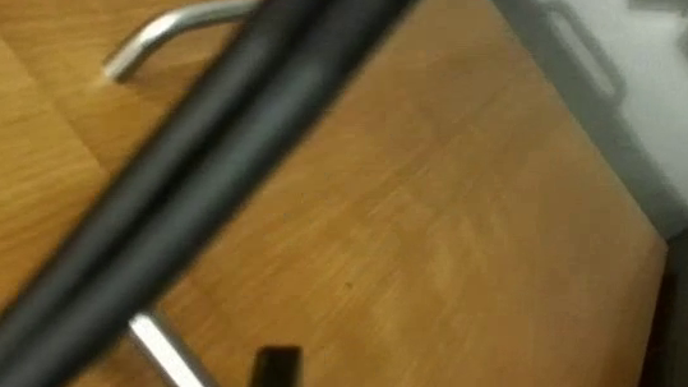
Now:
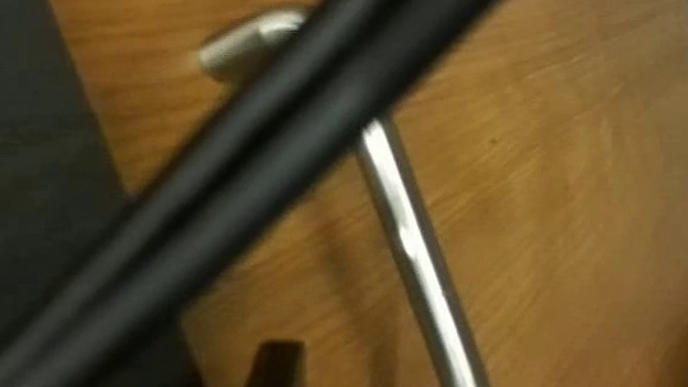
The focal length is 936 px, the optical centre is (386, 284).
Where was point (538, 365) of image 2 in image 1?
out of view
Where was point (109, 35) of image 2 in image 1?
out of view
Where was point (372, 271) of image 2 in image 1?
out of view
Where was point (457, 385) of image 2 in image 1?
out of view
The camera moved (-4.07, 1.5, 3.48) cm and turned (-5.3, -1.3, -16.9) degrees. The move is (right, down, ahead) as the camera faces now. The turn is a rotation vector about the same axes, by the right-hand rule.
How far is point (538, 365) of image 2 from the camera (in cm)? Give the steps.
Same point in image 1: out of view, so can't triangulate
Estimated depth ≈ 33.0 cm
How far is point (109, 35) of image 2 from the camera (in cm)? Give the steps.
Same point in image 1: out of view, so can't triangulate
Estimated depth ≈ 17.3 cm
